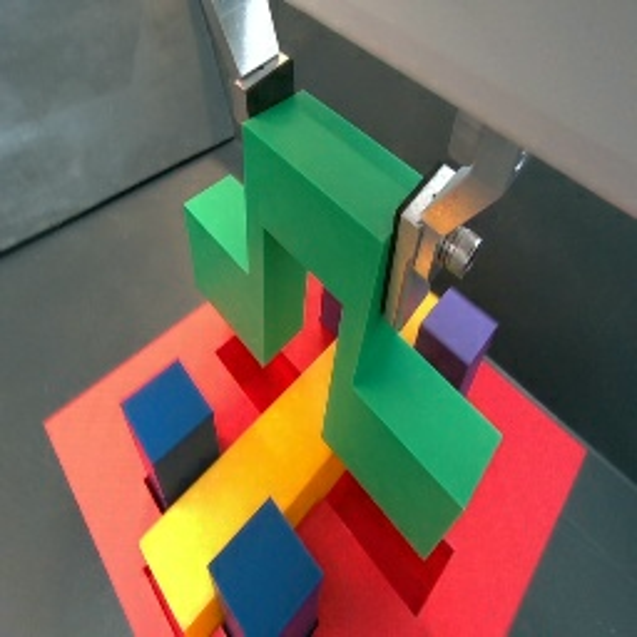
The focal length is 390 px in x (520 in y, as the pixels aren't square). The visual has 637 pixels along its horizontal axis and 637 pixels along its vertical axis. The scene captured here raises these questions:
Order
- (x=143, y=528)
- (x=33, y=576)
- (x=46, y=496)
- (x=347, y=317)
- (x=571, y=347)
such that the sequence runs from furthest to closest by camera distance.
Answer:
(x=571, y=347)
(x=46, y=496)
(x=33, y=576)
(x=143, y=528)
(x=347, y=317)

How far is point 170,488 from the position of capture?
175 millimetres

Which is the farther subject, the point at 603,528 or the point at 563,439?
the point at 603,528

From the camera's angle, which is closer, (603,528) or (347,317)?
(347,317)

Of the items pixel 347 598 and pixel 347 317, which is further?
pixel 347 598

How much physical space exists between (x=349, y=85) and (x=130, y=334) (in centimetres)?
26.7

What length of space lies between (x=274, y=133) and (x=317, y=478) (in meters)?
0.125

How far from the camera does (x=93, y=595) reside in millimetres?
226

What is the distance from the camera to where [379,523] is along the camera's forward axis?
0.828ft

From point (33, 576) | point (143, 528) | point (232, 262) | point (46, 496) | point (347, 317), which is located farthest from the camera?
point (46, 496)

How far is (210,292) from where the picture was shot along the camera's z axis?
0.206 meters

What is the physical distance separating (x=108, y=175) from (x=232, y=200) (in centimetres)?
30.1

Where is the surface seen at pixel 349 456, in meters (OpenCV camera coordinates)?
(0.016, 0.045, 0.168)

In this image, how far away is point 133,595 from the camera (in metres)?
0.180

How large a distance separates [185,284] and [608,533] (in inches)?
14.20

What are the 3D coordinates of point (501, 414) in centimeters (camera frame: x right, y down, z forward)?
(11.9, 4.5, 24.2)

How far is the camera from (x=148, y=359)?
251 millimetres

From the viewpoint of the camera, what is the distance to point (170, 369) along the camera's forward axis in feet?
0.593

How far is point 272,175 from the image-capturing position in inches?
5.03

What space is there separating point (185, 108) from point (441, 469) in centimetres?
45.4

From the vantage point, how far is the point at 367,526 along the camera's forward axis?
252mm

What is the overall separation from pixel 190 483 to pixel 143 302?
20.0 centimetres

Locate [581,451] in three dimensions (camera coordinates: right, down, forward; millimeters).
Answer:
(162, 60, 231)
